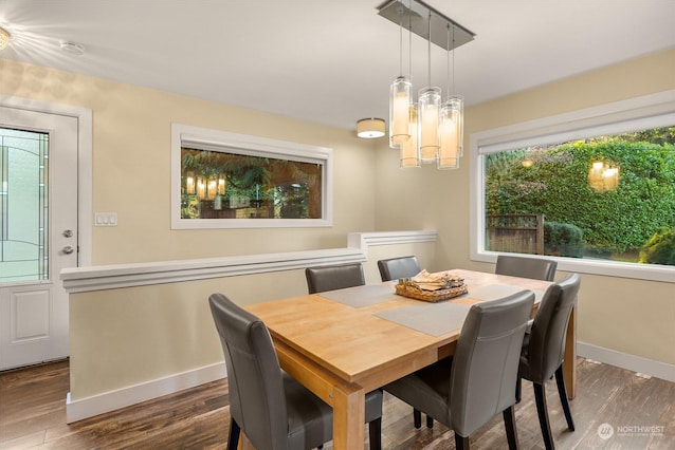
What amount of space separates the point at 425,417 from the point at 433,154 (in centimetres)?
157

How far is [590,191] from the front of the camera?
2971 mm

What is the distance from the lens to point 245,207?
3847mm

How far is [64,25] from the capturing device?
2.12 meters

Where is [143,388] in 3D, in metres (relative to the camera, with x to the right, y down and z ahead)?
(-1.25, 1.05, 2.17)

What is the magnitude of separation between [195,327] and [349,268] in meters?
1.15

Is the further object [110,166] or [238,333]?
[110,166]

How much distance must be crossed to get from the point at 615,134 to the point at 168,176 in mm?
3942

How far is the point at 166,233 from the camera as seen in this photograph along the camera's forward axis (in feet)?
10.6

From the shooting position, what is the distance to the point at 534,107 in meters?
3.12

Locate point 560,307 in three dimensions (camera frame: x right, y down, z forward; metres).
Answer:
(1.08, 0.40, 1.64)

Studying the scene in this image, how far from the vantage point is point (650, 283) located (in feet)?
8.35

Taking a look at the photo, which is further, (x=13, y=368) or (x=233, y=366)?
(x=13, y=368)

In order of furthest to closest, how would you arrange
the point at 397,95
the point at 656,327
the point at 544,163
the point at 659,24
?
the point at 544,163, the point at 656,327, the point at 659,24, the point at 397,95

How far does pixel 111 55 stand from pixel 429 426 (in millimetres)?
3306

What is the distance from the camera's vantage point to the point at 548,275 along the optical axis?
8.17 feet

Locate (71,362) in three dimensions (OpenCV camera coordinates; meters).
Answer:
(-1.55, 0.80, 1.96)

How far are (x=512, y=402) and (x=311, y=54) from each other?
8.17 feet

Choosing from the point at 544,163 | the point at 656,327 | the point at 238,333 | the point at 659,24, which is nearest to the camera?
the point at 238,333

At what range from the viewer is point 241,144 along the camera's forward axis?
3.68 metres

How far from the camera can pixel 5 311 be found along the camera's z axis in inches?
103

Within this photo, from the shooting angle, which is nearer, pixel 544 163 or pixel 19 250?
pixel 19 250

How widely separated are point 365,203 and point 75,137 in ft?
10.8
